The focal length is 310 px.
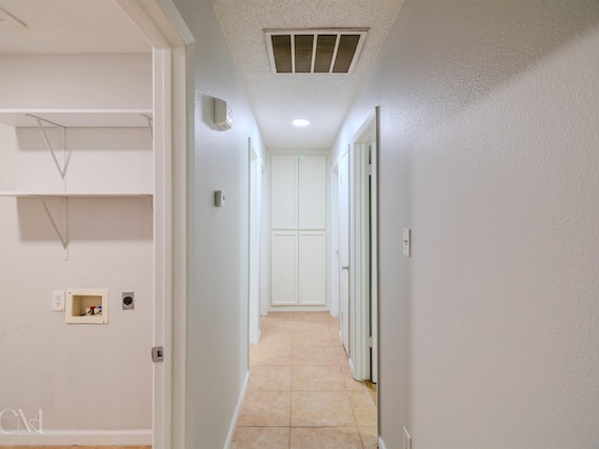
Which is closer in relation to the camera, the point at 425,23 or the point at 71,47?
the point at 425,23

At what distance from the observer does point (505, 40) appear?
77 centimetres

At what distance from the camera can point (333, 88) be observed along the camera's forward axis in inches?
98.6

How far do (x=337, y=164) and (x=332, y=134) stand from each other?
40 cm

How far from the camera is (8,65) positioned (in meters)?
1.87

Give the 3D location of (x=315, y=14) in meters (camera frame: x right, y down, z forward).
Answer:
(0.08, -1.04, 1.56)

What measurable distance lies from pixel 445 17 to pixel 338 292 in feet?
10.5

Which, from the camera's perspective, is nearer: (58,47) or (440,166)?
(440,166)

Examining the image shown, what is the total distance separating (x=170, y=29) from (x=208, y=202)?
2.26ft

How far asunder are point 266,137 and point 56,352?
3054mm

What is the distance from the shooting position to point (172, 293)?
3.66ft

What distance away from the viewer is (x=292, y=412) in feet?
7.39

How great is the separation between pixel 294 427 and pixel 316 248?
2774 millimetres

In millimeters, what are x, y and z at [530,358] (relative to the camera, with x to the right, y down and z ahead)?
(507, 294, 699)

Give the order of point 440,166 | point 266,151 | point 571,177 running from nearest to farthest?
point 571,177, point 440,166, point 266,151

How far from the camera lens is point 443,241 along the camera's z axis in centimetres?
109

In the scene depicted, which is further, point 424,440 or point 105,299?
point 105,299

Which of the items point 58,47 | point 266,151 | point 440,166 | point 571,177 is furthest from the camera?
point 266,151

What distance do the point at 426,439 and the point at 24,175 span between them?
2.56m

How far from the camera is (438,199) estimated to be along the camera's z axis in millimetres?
1128

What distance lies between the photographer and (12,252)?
1906mm

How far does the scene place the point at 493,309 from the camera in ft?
2.71

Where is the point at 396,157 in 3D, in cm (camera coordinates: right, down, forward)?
(49, -34, 159)
